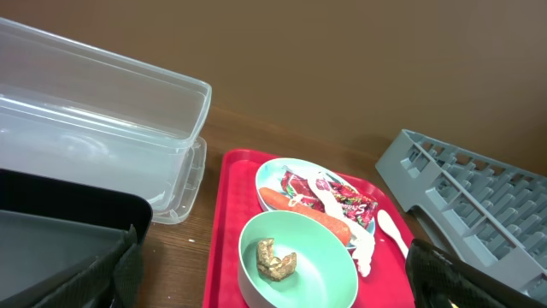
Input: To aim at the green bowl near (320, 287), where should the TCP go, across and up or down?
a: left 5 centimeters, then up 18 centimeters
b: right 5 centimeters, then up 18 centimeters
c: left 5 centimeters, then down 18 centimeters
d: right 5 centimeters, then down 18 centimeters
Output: d: right 5 centimeters, then down 18 centimeters
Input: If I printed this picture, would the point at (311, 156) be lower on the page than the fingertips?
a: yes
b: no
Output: b: no
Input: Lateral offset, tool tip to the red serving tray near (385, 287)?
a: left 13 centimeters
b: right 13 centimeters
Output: b: right 13 centimeters
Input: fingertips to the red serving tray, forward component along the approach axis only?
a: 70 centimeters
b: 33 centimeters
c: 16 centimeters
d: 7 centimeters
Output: c: 16 centimeters
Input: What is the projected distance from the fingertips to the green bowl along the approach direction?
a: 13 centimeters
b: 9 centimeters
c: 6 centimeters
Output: a: 13 centimeters
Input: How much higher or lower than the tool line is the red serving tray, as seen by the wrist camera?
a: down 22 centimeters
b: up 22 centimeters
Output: a: down 22 centimeters
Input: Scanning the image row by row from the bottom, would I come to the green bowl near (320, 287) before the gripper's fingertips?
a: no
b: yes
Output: b: yes
